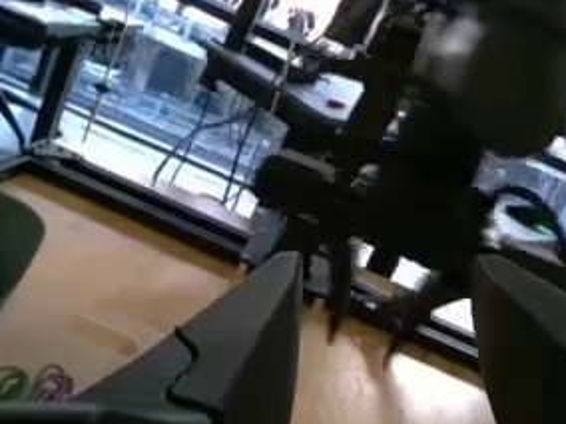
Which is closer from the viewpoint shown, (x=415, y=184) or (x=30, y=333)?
(x=415, y=184)

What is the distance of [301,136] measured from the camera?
1.236 metres

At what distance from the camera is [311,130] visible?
121.7cm

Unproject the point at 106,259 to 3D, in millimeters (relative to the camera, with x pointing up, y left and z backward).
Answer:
(-52, 196, -742)

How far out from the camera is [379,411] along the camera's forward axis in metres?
0.679

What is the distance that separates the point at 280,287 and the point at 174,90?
356.4cm

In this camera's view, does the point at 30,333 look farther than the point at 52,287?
No

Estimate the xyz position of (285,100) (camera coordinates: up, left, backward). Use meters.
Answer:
(0.224, -0.008, -1.280)

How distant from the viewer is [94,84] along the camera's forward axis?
141.17 inches

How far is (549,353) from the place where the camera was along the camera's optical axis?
75mm

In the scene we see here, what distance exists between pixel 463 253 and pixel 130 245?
52.9cm

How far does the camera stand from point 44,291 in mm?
641

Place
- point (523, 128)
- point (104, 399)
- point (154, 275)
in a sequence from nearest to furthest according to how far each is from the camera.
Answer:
point (104, 399), point (523, 128), point (154, 275)

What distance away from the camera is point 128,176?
94.2 cm

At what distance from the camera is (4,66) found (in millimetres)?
3284

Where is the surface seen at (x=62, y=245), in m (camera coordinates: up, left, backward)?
(-0.036, 0.242, -0.731)

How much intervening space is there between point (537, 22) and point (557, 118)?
4.4 centimetres

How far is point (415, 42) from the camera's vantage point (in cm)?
57.5

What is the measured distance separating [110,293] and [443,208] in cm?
44.8

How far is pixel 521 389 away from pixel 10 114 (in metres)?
3.369

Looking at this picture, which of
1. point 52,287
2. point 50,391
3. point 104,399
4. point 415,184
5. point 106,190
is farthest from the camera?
point 106,190

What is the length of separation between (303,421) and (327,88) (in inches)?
39.68

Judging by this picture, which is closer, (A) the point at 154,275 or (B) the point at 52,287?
(B) the point at 52,287
